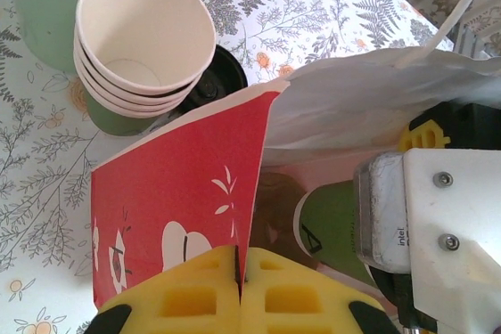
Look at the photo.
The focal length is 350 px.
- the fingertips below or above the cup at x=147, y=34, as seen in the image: Below
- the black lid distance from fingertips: 316 mm
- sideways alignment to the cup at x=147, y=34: 73 mm to the left
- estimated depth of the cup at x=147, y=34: 284 mm
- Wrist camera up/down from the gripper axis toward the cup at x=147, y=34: Up
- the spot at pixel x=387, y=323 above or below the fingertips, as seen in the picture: Below
